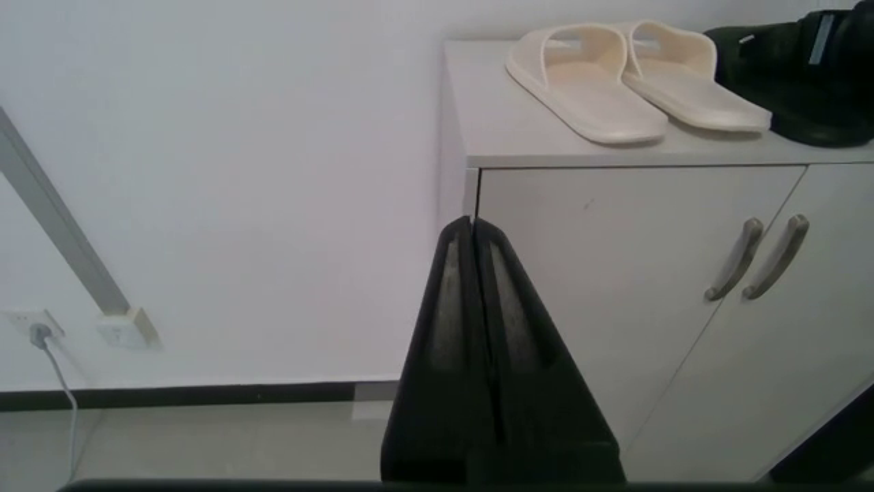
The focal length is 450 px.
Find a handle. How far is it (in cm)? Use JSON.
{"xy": [799, 224], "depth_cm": 33.5}
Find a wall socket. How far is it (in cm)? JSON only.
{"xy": [22, 319], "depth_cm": 71.7}
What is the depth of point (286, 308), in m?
0.73
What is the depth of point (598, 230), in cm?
33.0
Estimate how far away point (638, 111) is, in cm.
31.0
